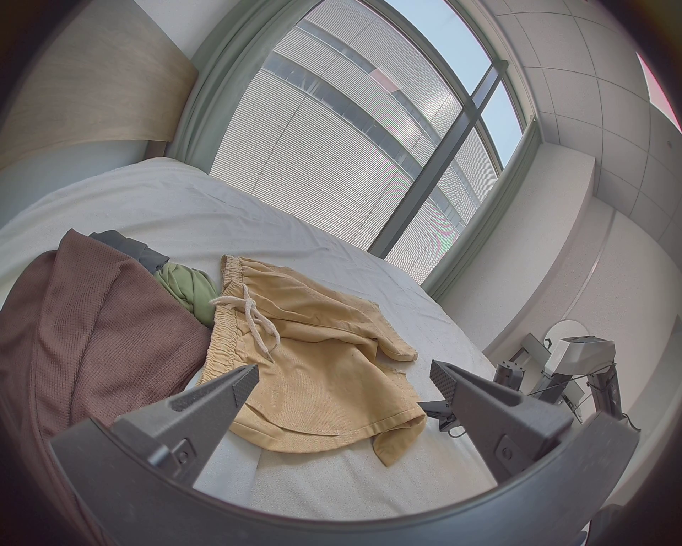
Depth-wise, how much farther is the point at (x=403, y=180) than the point at (x=270, y=401) (cm)? Number only.
Answer:
117.9
Depth-wise, how much farther is the point at (x=488, y=316) than the point at (x=405, y=421) (cm)? Number only.
Answer:
135.7
Depth-wise, how much farther is the point at (x=398, y=246) than the point at (x=198, y=314) (cm)? Number only.
Answer:
136.6
What distance is the point at (x=172, y=297) from the camera at (cm)? Number only.
Answer:
17.1
